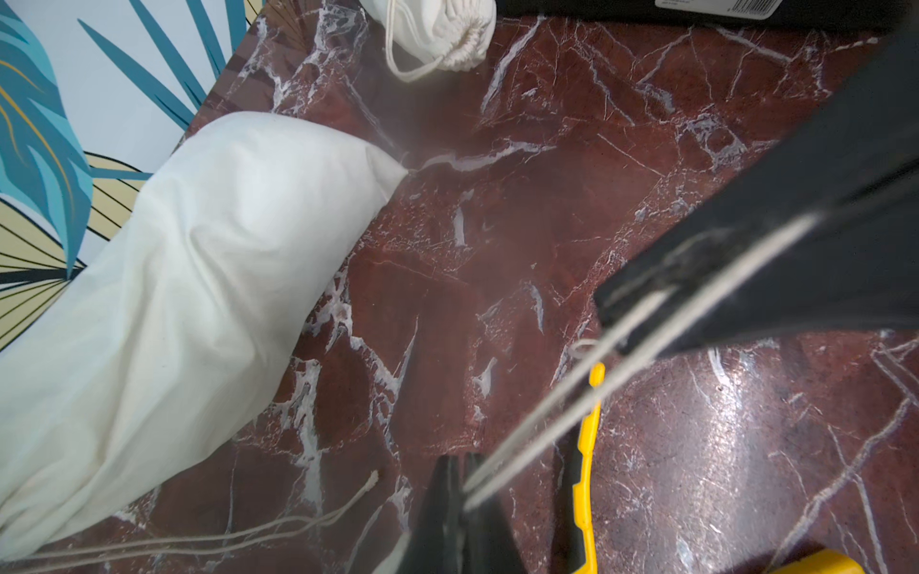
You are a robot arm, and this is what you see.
end effector advance needed to reach the bag at pixel x=151, y=361: 6.6 cm
fingertip-to-bag at pixel x=151, y=361 lateral offset: left: 15.5 cm
